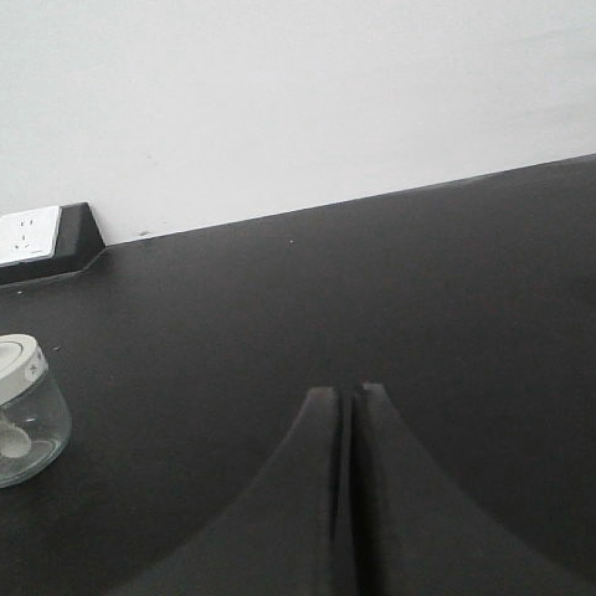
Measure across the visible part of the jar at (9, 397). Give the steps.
Real size ≈ 10.2 cm
Edges: (9, 334), (9, 486)
Size in pixels = 486 - 334 = 152 px
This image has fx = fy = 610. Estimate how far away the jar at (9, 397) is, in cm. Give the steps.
Depth = focal length × real size / size in pixels = 610 × 10.2 / 152 = 40.9 cm
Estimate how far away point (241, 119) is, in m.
0.813
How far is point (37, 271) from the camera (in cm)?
79.8
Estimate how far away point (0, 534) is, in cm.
37.1
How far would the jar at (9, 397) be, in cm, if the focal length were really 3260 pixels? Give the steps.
Depth = focal length × real size / size in pixels = 3260 × 10.2 / 152 = 218.8 cm
